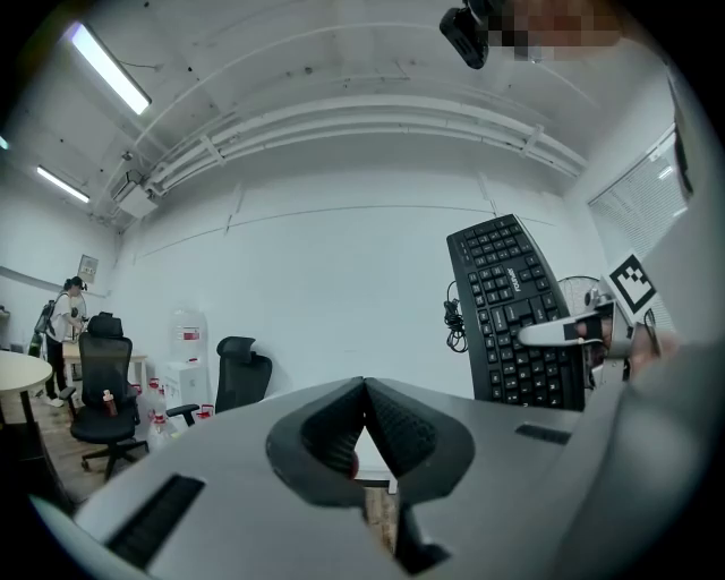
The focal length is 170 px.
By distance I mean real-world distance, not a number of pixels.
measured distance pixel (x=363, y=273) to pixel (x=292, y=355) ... 29.2 in
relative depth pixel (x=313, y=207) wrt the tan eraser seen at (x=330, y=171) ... Not in this picture
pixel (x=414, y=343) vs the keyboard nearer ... The keyboard
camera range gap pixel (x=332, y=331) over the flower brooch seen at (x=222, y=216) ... Flower brooch not visible
